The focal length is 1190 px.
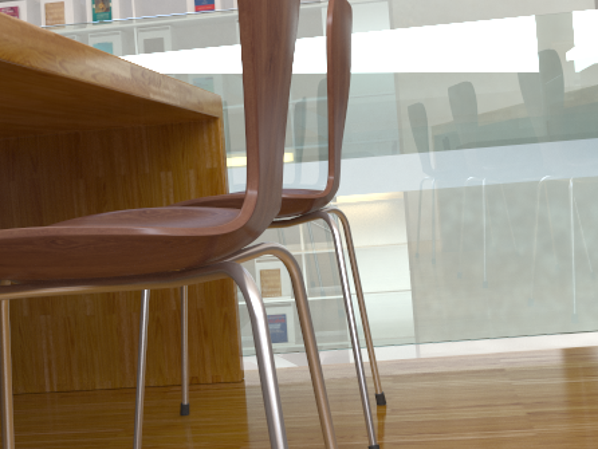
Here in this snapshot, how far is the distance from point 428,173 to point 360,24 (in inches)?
14.1

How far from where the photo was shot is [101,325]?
2524 mm

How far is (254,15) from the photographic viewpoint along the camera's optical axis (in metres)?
0.83

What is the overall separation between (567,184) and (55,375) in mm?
1180

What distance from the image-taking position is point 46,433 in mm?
2113

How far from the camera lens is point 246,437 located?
77.5 inches

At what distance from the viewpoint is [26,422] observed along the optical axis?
2.22 m

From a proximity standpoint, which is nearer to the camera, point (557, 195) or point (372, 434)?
point (372, 434)

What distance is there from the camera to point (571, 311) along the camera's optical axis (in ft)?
8.61

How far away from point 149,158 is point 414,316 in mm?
675

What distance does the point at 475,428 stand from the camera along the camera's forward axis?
1.93 metres

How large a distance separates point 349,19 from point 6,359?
93 centimetres

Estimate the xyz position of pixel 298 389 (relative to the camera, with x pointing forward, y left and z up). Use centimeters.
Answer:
(238, 0, -33)

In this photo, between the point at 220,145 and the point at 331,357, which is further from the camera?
the point at 331,357

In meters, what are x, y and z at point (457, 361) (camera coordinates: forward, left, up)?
(2.58, -0.34, -0.29)

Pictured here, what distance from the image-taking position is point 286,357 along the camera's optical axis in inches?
386

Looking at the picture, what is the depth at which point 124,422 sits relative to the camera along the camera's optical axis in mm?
2162

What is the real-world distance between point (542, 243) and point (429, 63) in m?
0.46

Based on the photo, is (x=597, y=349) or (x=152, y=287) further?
(x=597, y=349)

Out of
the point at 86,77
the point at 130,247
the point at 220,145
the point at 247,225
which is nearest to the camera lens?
the point at 130,247

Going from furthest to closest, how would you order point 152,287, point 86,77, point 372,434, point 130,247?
1. point 372,434
2. point 86,77
3. point 152,287
4. point 130,247

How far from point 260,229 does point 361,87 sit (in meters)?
1.67

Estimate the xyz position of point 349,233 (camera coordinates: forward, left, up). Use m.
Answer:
(2.10, -0.09, -0.02)
